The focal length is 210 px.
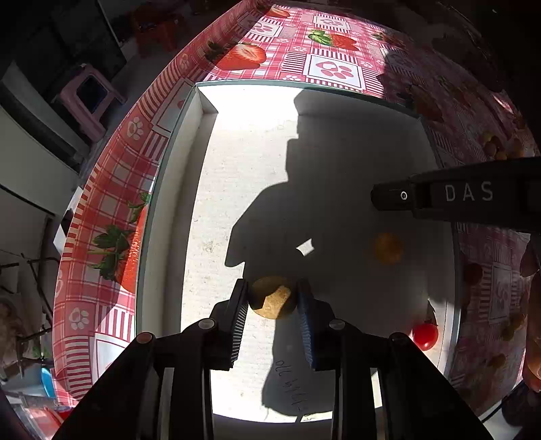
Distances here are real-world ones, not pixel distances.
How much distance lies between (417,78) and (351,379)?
393 millimetres

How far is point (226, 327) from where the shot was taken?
0.079 meters

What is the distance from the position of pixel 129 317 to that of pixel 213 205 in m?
0.108

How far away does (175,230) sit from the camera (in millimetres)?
138

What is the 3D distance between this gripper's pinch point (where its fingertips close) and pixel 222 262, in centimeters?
3.6

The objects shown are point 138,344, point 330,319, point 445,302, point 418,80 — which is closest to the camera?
point 138,344

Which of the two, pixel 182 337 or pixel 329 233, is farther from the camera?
pixel 329 233

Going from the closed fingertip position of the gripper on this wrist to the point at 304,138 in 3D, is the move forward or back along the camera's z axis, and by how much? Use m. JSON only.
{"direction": "forward", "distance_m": 0.028}

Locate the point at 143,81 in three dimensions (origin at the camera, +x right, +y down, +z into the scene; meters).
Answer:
(-0.906, -1.050, 0.969)

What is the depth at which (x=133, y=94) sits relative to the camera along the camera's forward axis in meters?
0.934

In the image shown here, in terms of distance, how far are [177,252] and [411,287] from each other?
0.570ft

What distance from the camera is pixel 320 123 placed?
0.164 metres

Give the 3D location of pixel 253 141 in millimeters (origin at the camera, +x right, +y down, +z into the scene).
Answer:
(-16, -72, 157)

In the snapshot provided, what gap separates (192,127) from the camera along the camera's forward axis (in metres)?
0.146

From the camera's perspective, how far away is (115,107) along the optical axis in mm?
912

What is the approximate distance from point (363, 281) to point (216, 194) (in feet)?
0.395

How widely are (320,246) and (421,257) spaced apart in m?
0.087

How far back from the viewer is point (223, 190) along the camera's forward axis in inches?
5.77

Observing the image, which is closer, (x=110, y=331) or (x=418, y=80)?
(x=110, y=331)

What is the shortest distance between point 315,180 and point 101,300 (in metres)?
0.185

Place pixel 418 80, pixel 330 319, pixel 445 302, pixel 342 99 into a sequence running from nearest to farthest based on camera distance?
pixel 330 319
pixel 445 302
pixel 342 99
pixel 418 80

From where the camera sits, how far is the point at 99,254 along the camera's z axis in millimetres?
110

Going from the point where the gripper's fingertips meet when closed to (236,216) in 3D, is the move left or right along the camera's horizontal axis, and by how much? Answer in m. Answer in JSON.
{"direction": "left", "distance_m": 0.025}

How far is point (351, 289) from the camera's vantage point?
0.129 meters

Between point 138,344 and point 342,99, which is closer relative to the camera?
point 138,344

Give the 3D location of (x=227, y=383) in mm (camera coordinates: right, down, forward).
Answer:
(-31, 104, 112)

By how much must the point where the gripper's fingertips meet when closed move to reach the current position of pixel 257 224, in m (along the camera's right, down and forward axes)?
(-0.010, -0.039, 0.010)
